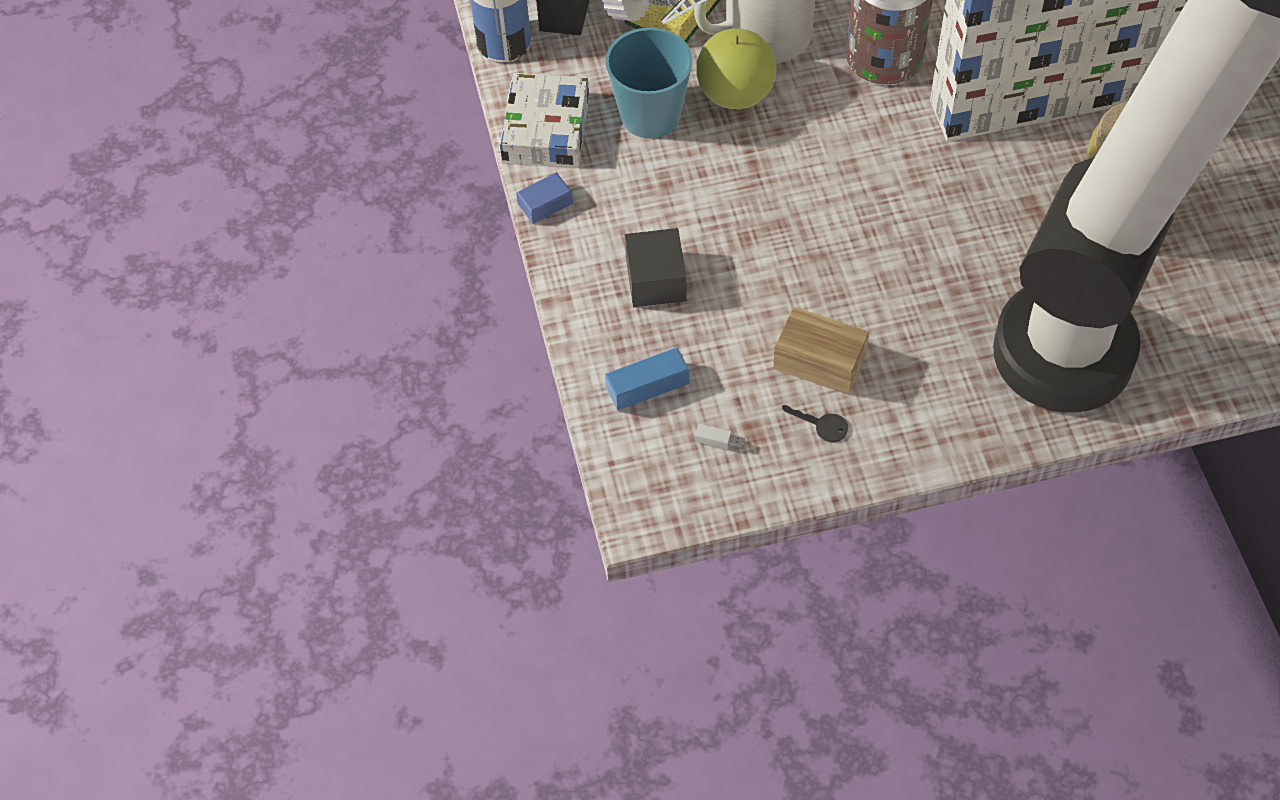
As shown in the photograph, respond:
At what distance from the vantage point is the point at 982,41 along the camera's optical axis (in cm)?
164.7

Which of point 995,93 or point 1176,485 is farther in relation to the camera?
point 1176,485

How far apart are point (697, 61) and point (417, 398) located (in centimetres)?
94.9

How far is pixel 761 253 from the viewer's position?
5.564 feet

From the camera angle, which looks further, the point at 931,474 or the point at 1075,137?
the point at 1075,137

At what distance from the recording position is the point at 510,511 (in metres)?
2.49

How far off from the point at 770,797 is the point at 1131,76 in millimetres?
987

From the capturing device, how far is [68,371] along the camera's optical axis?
2.62 m

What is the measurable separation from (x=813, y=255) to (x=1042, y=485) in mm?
911

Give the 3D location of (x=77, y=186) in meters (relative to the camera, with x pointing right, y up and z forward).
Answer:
(-0.829, 0.315, 2.790)

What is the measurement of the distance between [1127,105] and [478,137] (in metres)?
1.59

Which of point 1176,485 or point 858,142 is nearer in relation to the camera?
point 858,142

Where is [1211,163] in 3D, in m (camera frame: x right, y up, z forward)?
(0.524, 0.217, 1.737)

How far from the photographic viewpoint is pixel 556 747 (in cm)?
231.4

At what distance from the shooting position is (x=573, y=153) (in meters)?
1.73

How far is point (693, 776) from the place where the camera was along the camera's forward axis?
229.1cm

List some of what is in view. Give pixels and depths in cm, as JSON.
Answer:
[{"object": "box", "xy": [544, 120], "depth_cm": 174.6}, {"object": "block", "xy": [820, 350], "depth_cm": 159.8}]

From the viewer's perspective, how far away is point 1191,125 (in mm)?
1294
